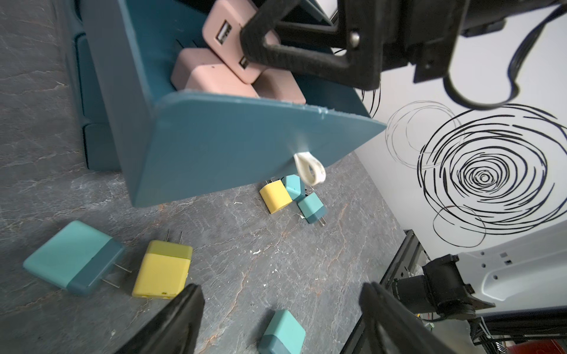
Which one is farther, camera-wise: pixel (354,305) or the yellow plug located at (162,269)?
Pixel (354,305)
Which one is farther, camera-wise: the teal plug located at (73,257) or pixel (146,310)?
Pixel (146,310)
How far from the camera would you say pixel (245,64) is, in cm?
Approximately 12.6 centimetres
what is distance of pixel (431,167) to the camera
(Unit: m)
Approximately 0.616 metres
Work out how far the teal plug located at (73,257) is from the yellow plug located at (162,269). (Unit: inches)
Approximately 2.5 inches
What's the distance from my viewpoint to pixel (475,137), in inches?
Approximately 21.4 inches
